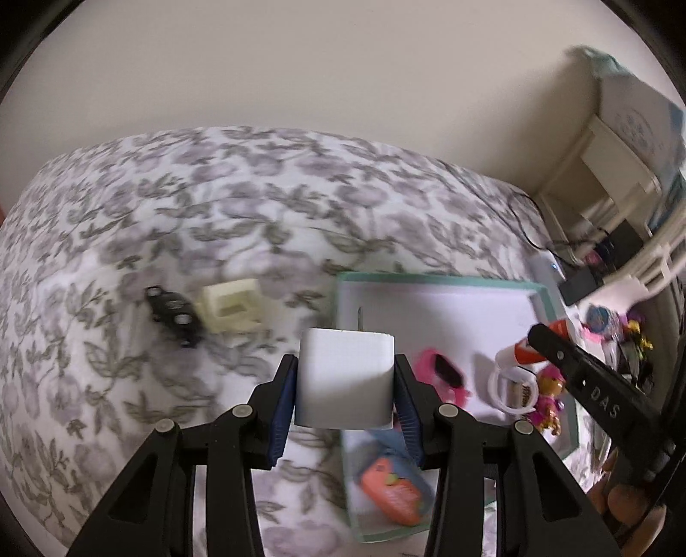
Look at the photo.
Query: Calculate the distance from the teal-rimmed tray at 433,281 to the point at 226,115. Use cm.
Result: 44.1
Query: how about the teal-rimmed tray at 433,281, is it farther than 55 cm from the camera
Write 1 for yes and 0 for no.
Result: 0
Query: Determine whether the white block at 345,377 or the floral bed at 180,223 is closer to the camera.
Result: white block
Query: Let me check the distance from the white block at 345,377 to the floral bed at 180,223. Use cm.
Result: 26.8
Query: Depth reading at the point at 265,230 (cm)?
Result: 26.8
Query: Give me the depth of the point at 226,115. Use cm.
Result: 35.7
